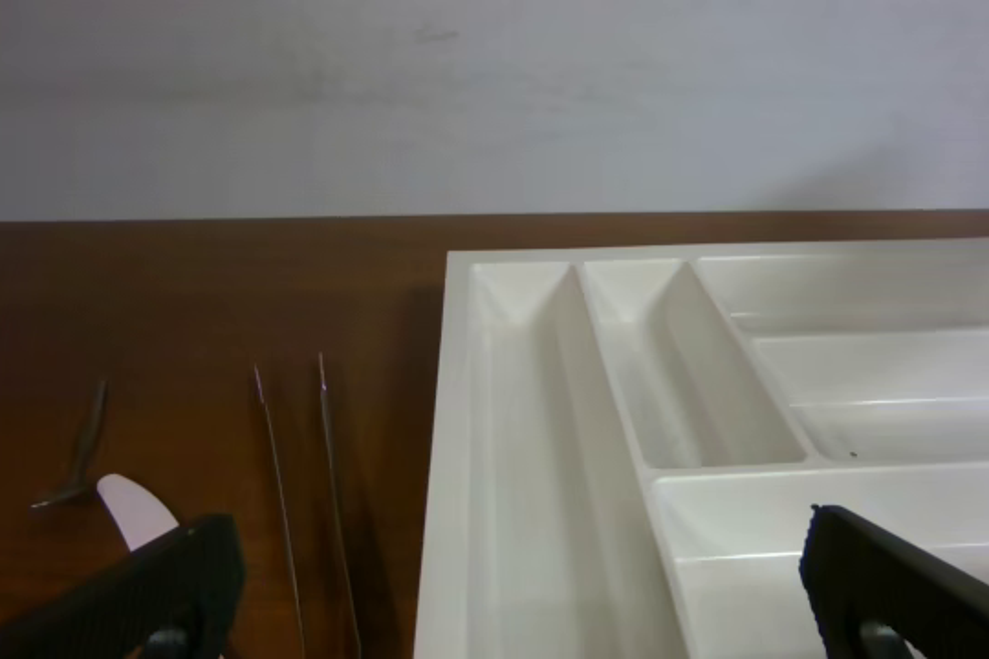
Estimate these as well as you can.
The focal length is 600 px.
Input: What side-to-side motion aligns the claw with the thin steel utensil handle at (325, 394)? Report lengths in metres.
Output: left 0.128 m
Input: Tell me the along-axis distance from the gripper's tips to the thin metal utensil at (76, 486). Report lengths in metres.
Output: about 0.172 m
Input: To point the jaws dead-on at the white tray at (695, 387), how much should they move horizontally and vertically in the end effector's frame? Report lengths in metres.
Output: right 0.105 m / down 0.123 m
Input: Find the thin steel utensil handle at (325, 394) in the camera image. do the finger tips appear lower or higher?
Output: lower
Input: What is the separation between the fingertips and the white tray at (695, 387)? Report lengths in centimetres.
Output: about 29.6 cm
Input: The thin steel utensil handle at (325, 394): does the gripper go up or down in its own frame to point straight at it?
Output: down
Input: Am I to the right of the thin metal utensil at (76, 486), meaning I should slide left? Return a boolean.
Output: true
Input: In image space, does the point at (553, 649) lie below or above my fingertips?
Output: below
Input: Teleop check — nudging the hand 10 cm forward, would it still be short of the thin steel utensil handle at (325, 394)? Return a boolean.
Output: true
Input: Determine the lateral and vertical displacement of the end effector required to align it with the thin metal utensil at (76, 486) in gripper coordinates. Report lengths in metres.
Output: left 0.239 m / down 0.139 m
